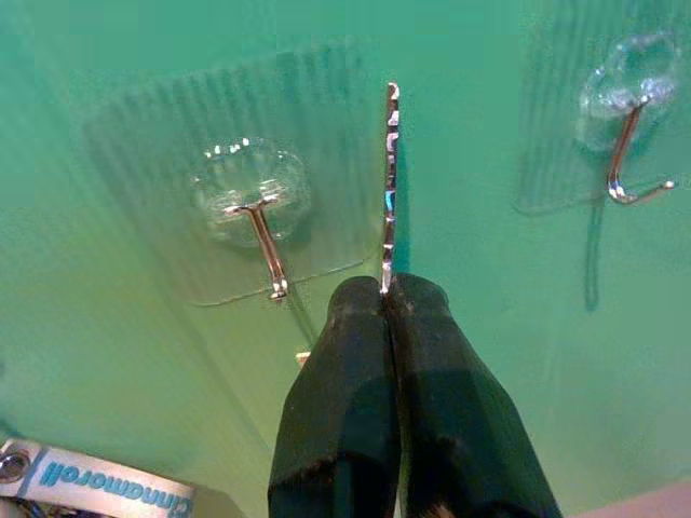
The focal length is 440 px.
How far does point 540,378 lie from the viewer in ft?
0.554

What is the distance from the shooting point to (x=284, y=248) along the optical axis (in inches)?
4.35

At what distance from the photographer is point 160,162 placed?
91mm

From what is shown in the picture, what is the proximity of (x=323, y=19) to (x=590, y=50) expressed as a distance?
6.0 cm

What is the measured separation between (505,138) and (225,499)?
174mm

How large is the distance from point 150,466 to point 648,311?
0.616 ft

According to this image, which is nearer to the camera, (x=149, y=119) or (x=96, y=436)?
(x=149, y=119)

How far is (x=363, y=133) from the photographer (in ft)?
0.318

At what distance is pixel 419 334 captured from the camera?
7.5cm

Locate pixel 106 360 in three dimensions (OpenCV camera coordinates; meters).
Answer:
(-0.067, 0.029, 0.121)

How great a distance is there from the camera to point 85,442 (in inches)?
5.46

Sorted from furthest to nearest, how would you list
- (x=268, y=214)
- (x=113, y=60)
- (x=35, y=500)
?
(x=35, y=500) → (x=268, y=214) → (x=113, y=60)

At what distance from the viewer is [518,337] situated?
0.151 meters

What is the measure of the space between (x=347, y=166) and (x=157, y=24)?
4.6cm

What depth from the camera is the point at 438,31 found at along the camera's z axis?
0.088m

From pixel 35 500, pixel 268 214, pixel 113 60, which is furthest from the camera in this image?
pixel 35 500

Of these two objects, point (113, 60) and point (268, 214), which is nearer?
point (113, 60)

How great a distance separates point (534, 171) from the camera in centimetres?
11.2

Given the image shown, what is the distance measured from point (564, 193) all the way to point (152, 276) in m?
0.109

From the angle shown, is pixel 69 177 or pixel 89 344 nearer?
pixel 69 177

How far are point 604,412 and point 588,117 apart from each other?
150mm

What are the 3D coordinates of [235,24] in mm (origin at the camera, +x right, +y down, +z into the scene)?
(-20, -42, 79)

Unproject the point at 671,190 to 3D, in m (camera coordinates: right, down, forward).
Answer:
(0.093, -0.019, 0.125)
